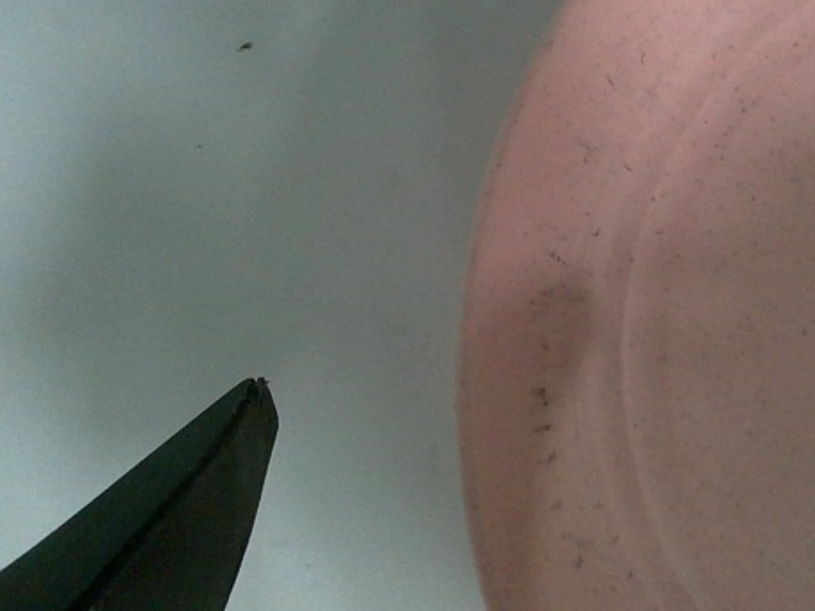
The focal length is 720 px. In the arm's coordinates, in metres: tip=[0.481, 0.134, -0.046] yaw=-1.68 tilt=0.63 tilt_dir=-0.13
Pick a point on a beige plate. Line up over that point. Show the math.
Beige plate: at (774, 188)
Going straight down, the gripper lands at: (530, 371)
Gap right in the picture ≈ 0.046 m
Gap up in the picture ≈ 0.035 m
Picture right, in the arm's axes = (cos(yaw), sin(yaw)) = (cos(-1.68), sin(-1.68)) = (-0.109, -0.994)
Picture up, in the arm's axes = (-sin(yaw), cos(yaw)) = (0.994, -0.109)
Move = gap right × picture right + gap up × picture up = 0.046 × (-0.109, -0.994) + 0.035 × (0.994, -0.109) = (0.030, -0.050) m
New position = tip + move = (0.481, 0.134) + (0.030, -0.050) = (0.511, 0.084) m
Length of the move = √(0.030² + (-0.050)²) = 0.058 m
Already lined up (within 0.02 m)? 0.058 ≥ 0.02, so no
